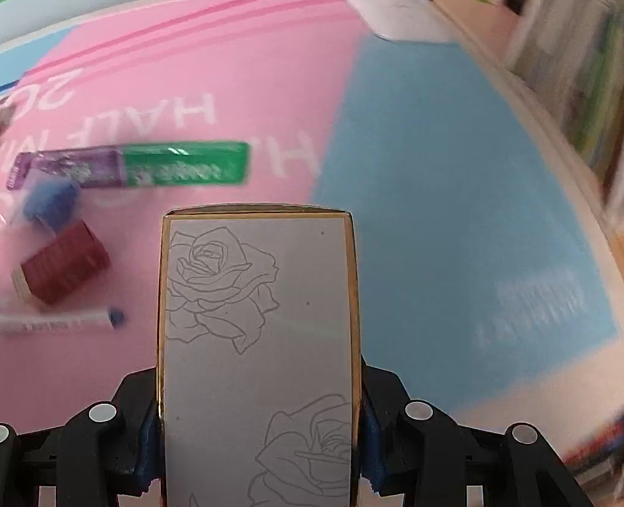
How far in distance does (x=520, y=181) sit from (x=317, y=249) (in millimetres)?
315

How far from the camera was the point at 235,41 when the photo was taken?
37.3cm

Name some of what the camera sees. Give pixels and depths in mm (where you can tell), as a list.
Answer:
- white tube [56,323]: 211 mm
- dark red box [61,267]: 203 mm
- bookshelf [590,54]

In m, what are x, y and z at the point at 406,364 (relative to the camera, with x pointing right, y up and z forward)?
(0.063, -0.072, 0.231)

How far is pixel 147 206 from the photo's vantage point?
0.263m

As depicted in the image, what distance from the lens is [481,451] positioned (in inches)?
2.72

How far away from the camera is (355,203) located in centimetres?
28.3

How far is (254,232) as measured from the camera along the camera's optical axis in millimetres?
87

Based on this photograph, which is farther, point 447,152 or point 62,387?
point 447,152

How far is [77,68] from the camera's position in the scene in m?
0.339

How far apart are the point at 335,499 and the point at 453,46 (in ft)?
1.702

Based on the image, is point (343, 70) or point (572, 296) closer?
point (572, 296)

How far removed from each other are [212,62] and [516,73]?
0.398 m

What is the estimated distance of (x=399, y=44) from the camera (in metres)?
0.404

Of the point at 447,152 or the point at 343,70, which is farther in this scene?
the point at 343,70

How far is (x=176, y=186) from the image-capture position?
27.3 centimetres

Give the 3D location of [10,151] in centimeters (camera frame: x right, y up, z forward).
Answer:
(-30.4, 10.6, 27.6)

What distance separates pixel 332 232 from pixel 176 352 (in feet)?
0.150
